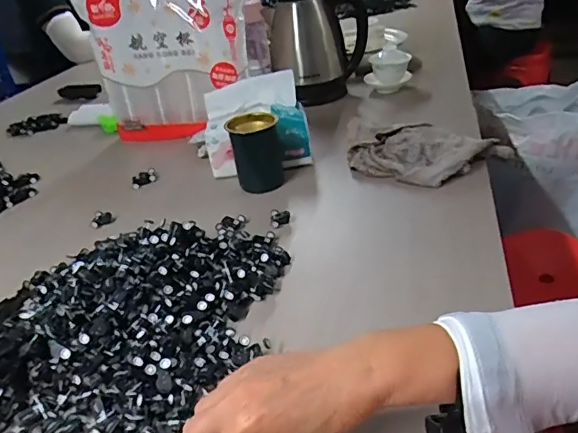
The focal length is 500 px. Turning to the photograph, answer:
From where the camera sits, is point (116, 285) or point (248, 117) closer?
point (116, 285)

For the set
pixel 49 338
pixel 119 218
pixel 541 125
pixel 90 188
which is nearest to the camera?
pixel 49 338

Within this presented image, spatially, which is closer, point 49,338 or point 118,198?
point 49,338

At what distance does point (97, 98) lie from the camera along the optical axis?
4.252ft

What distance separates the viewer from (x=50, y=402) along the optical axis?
0.444m

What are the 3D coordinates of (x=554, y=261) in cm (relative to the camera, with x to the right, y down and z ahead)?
(49.8, 8.4, 90.6)

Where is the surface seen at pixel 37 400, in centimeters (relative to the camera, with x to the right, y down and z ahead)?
(-22.1, 16.2, 44.4)

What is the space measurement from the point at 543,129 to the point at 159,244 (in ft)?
2.762

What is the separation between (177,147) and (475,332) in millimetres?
696

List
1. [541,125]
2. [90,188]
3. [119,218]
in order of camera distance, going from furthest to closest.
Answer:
[541,125] > [90,188] > [119,218]

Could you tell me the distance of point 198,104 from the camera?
0.969 meters

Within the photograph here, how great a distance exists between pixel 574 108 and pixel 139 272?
3.780 feet

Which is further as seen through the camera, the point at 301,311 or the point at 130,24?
the point at 130,24

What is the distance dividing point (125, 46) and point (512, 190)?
2.654ft

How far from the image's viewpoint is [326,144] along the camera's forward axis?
0.906 m

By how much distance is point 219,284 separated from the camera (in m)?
0.542

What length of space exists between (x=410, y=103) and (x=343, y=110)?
138 millimetres

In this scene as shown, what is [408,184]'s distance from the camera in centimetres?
71.0

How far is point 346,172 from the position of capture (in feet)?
2.531

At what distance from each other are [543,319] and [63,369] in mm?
419

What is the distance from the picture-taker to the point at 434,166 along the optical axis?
2.323 ft

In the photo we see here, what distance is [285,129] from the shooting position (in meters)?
0.777

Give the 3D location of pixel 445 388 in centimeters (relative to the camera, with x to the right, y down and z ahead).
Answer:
(10.2, 11.2, 31.5)
